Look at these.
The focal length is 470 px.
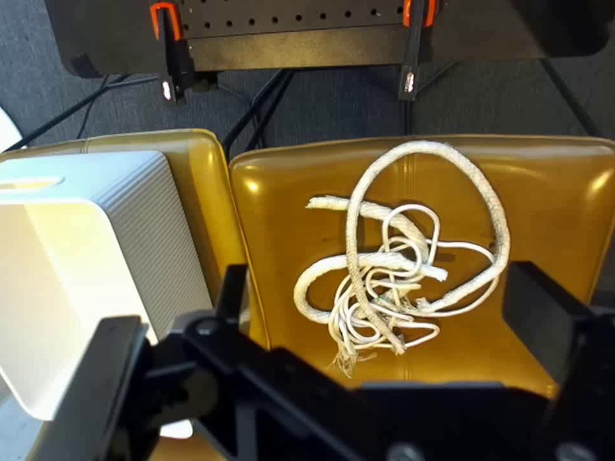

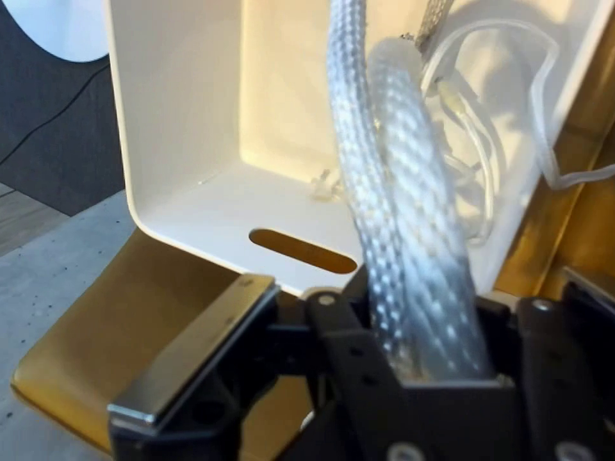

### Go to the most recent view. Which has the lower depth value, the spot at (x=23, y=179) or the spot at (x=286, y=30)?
spot at (x=286, y=30)

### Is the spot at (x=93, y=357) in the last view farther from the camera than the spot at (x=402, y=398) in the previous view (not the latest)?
Yes

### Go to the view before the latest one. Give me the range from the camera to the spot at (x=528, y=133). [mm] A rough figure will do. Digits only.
1255

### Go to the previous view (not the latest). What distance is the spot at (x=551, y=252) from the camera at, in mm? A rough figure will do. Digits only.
579

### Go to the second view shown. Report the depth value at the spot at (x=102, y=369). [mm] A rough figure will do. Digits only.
393

